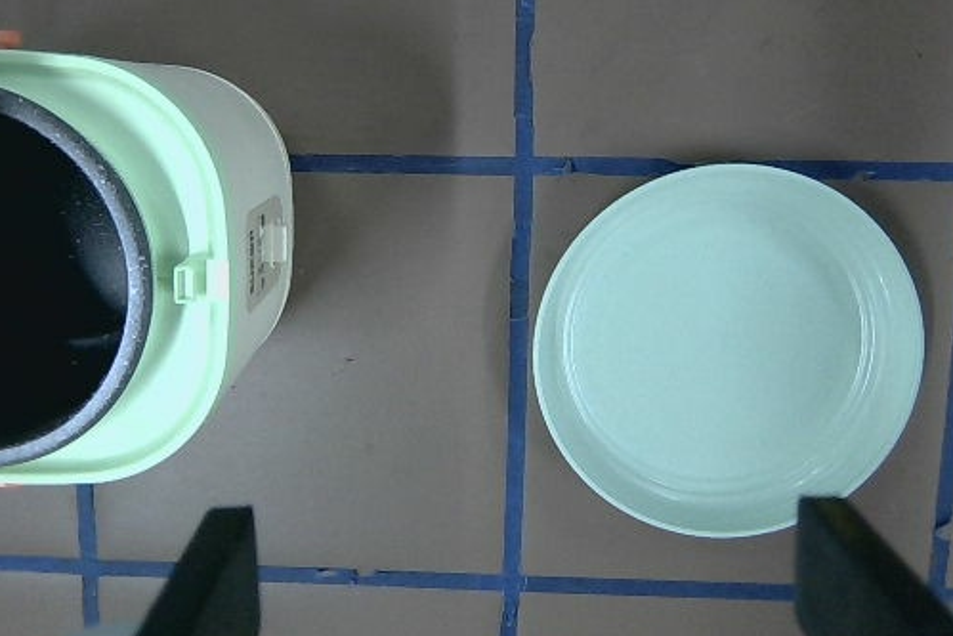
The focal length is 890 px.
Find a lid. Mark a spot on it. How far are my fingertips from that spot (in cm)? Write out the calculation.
Where the fingertips would meet: at (520, 518), depth ≈ 16.0 cm
Lid: at (728, 323), depth ≈ 47.6 cm
Ahead = object depth - fingertip depth = 47.6 - 16.0 = 31.6 cm
Right of the fingertips ≈ 13.5 cm
Down from the fingertips ≈ 0.9 cm
Distance = √(ahead² + right² + down²) = √(31.6² + 13.5² + 0.9²) = 34.4 cm
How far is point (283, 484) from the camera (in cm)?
50.7
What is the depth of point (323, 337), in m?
0.49
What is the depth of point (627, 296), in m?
0.47
